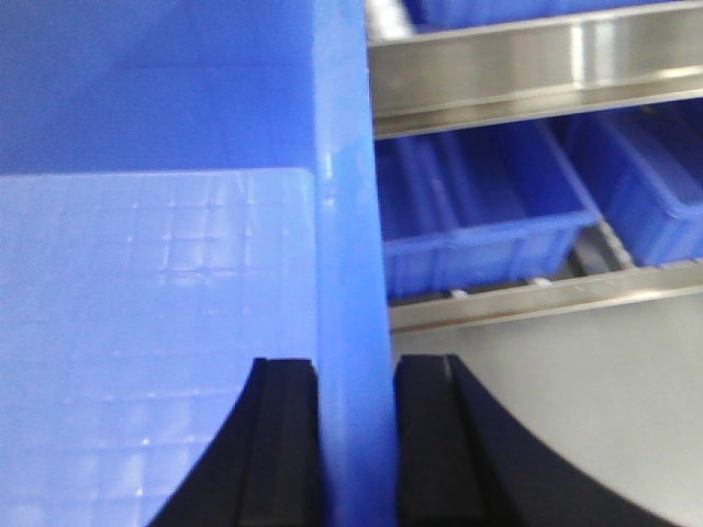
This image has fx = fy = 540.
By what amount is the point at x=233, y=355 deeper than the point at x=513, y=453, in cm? 19.6 cm
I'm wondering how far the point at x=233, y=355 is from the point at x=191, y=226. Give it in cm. 7.8 cm
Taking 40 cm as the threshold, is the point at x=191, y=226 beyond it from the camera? no
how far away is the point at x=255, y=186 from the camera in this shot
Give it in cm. 31.5 cm
